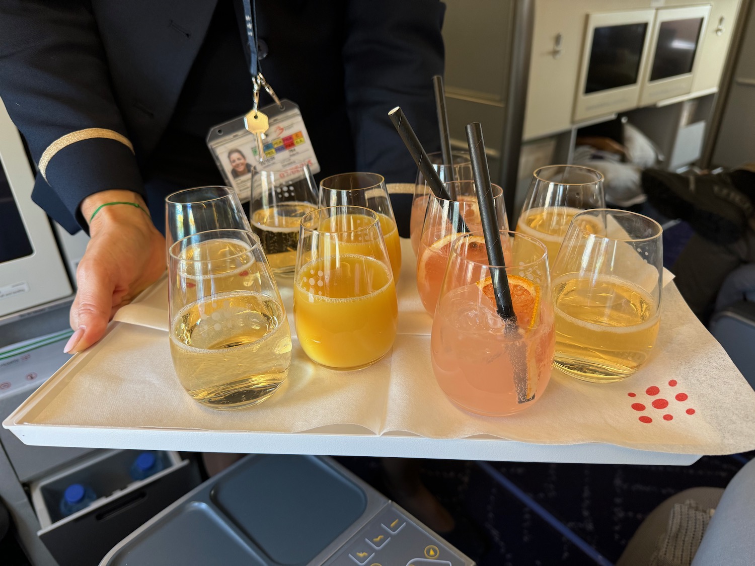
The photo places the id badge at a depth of 62.6 centimetres.
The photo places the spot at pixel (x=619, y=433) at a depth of 38.0 centimetres.
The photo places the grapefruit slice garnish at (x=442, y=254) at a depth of 46.0 centimetres.
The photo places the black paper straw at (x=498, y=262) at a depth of 37.0 centimetres.
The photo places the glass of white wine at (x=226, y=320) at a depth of 41.6 centimetres.
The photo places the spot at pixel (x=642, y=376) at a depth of 42.6 centimetres.
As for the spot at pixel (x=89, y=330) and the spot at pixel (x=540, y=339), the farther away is the spot at pixel (x=89, y=330).
